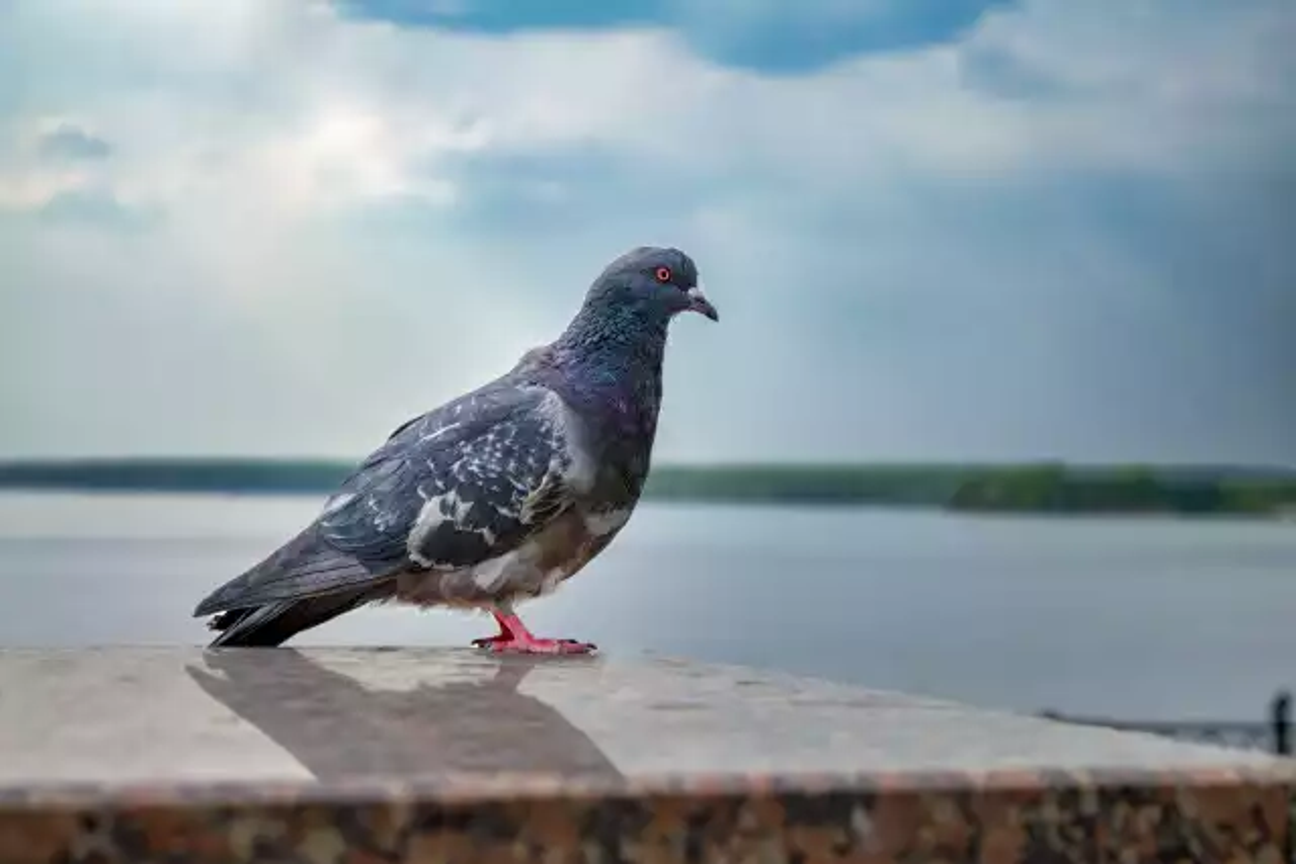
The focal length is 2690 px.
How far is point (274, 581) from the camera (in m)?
1.302
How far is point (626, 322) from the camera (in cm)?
137.9
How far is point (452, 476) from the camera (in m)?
1.349
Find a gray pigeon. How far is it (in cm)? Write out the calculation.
Location: (491, 482)
Edge pixels: (215, 644), (713, 308)
Size in the image = sqrt((713 - 215)^2 + (644 - 308)^2) = 601 px
Physical size ≈ 30.0 cm
Depth = focal length * physical size / size in the image = 2690 * 30.0 / 601 = 134.3 cm
